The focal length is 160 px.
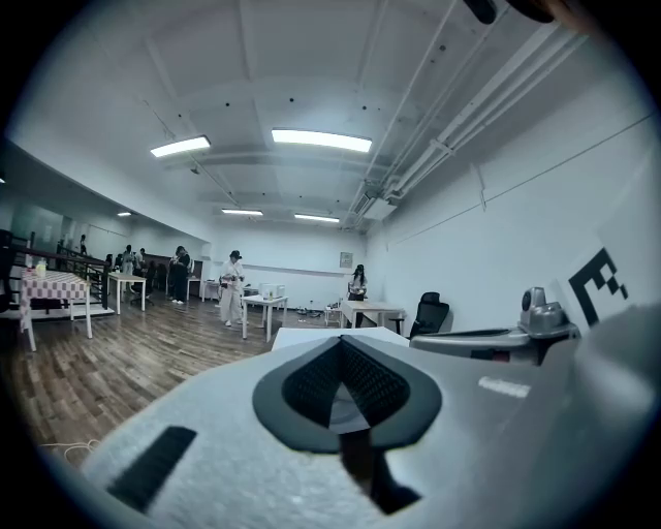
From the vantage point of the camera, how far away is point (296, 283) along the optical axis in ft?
17.042

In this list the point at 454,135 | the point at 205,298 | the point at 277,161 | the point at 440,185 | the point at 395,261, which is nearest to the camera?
the point at 454,135

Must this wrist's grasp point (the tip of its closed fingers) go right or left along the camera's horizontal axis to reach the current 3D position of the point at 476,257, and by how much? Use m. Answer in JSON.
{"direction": "right", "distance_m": 1.667}

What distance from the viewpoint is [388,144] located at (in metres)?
2.248

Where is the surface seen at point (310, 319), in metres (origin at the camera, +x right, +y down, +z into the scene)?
(-0.673, 1.620, 4.165)

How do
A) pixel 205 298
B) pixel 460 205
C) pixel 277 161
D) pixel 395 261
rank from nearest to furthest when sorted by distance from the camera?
pixel 460 205 → pixel 277 161 → pixel 395 261 → pixel 205 298

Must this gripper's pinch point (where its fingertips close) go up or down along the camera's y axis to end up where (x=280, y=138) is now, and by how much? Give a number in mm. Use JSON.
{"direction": "up", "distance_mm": 1539}

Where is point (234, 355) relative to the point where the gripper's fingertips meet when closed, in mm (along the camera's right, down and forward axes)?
(-1407, 1273, 1666)

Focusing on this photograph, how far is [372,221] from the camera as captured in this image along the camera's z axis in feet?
16.299

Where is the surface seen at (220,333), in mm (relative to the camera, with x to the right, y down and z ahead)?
(-2131, 1339, 2384)

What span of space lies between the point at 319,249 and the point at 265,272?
2010mm

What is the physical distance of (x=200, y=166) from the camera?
2382mm

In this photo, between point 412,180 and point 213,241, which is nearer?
point 412,180

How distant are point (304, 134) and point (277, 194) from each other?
2828 mm

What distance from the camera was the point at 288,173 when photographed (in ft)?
10.233

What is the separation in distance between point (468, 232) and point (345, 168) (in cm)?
242.8

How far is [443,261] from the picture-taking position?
6.589 ft

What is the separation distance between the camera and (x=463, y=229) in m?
1.678

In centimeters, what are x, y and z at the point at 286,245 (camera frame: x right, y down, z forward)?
(-164.5, -56.6, 520.4)

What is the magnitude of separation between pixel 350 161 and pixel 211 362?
384.5 centimetres

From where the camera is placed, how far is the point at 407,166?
2636 mm

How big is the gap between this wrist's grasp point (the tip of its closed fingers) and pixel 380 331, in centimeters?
55.0

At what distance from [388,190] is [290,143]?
1.984 metres

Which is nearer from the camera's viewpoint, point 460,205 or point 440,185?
point 460,205

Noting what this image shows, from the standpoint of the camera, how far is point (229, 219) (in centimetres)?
490.1

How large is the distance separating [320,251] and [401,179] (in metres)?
3.676

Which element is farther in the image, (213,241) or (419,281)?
(213,241)
